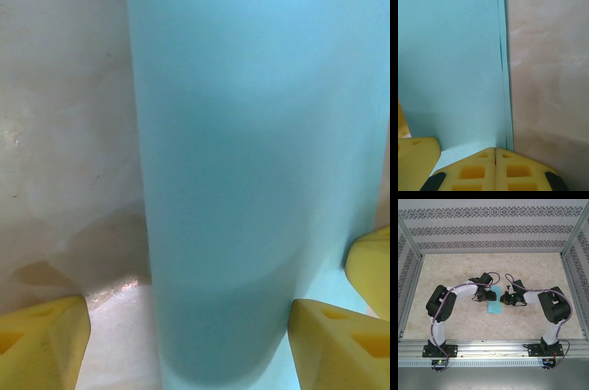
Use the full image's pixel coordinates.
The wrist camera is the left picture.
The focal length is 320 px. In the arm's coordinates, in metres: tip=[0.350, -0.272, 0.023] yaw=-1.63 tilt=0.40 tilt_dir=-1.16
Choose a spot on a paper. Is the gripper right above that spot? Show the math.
Paper: at (256, 162)
Going straight down, the gripper lands at: (184, 308)
Offset right in the picture: about 0.019 m
Offset up in the picture: about 0.044 m
Picture right, in the arm's axes = (cos(yaw), sin(yaw)) = (cos(-1.63), sin(-1.63)) = (-0.059, -0.998)
Picture up, in the arm's axes = (-sin(yaw), cos(yaw)) = (0.998, -0.059)
Move = offset right * picture right + offset up * picture up = 0.019 * (-0.059, -0.998) + 0.044 * (0.998, -0.059) = (0.043, -0.022) m
Goal = tip + move = (0.350, -0.272) + (0.043, -0.022) = (0.393, -0.294) m
Length of the move = sqrt(0.043^2 + (-0.022)^2) = 0.048 m
Lined up (within 0.02 m)? 0.048 >= 0.02, so no
